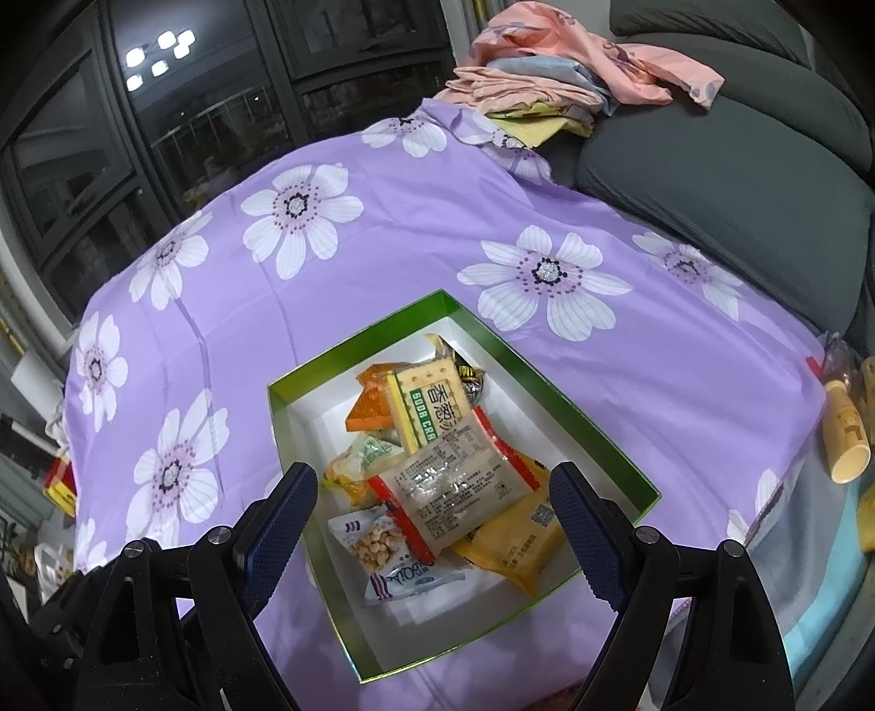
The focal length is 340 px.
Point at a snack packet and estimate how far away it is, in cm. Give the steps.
Location: (463, 477)
Edge pixels: (397, 522), (508, 446)
Size in pixels = √((508 − 397)² + (522 − 446)²) = 135 px
Actual size ≈ 9.0 cm
Depth = focal length × actual size / size in pixels = 340 × 9.0 / 135 = 22.7 cm
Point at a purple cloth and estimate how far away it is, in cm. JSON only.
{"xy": [688, 366], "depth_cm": 28.5}
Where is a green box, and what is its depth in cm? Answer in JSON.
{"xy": [311, 401], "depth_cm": 32.5}
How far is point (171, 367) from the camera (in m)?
0.48
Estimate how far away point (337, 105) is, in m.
0.91
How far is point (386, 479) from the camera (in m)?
0.22
